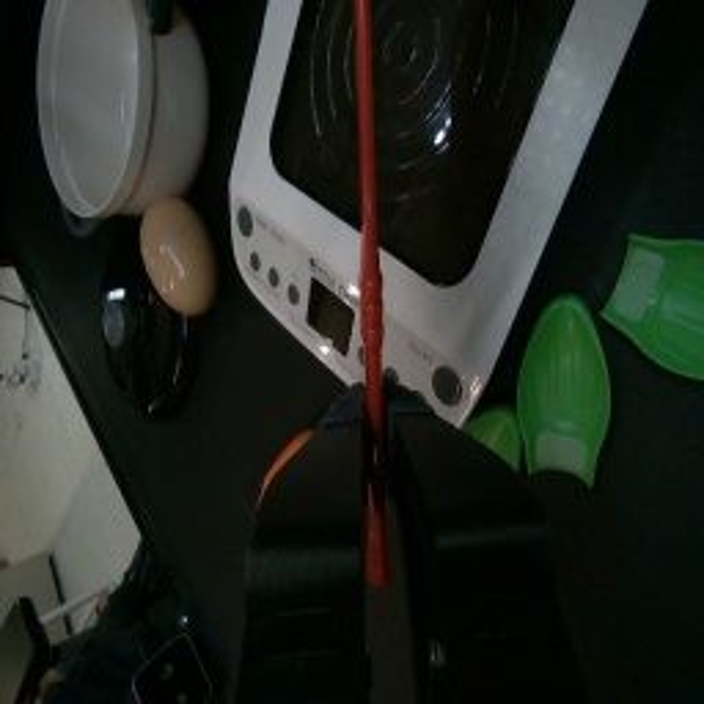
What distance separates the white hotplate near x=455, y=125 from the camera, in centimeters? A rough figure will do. 16
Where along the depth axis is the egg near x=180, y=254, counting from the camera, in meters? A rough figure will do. 0.25
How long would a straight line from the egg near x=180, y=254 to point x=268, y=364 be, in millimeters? 70
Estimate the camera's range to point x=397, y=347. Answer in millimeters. 183
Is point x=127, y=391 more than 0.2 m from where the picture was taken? Yes
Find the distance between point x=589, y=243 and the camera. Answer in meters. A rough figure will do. 0.16
